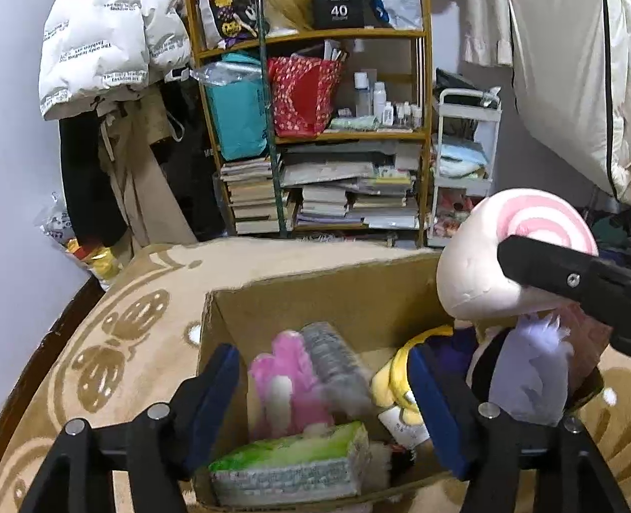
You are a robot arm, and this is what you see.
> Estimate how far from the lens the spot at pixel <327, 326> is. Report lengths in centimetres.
23.5 centimetres
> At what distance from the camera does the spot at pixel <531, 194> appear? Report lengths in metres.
0.116 metres
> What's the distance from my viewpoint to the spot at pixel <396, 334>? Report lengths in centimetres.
26.7 centimetres
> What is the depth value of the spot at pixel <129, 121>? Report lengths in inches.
29.7 inches
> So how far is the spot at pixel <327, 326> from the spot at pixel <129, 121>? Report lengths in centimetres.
90.4 centimetres
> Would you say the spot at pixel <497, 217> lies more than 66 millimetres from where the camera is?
yes
